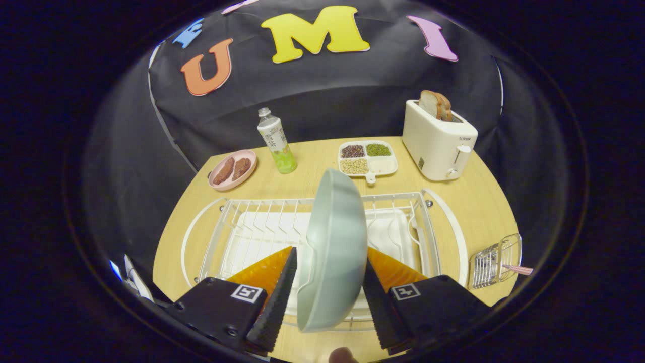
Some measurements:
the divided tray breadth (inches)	7
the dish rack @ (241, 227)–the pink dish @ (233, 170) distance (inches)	12
